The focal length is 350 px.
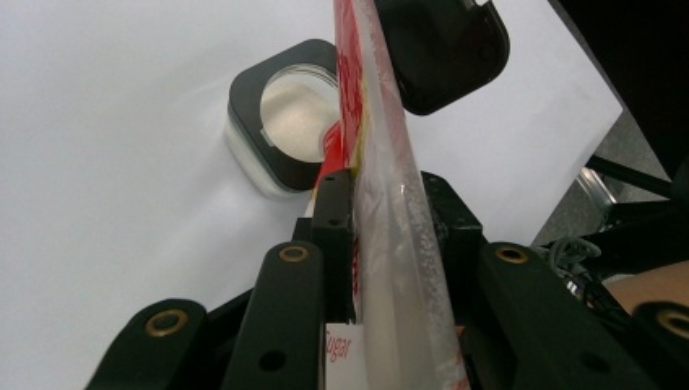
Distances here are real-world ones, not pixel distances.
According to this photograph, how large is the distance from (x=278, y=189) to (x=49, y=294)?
0.504ft

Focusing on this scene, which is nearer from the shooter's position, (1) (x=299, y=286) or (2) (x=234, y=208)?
(1) (x=299, y=286)

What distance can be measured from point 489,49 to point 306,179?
0.355ft

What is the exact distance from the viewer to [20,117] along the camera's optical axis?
0.712 ft

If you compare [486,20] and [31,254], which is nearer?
[486,20]

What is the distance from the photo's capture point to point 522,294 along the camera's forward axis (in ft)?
0.206

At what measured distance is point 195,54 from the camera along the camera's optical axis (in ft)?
0.842

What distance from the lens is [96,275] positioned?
0.224 metres

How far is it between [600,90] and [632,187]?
1185 mm

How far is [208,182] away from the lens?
252mm

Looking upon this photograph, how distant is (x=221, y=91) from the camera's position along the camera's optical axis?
26.1 centimetres

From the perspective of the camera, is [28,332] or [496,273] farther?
[28,332]

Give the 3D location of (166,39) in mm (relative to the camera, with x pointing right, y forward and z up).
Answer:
(-127, 251, 111)

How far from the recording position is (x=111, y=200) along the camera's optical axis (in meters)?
0.231

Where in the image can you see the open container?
(280, 129)

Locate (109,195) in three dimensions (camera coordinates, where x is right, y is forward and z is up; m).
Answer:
(-0.154, 0.230, 0.000)

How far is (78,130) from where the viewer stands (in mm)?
228

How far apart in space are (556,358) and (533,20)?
42.1 cm
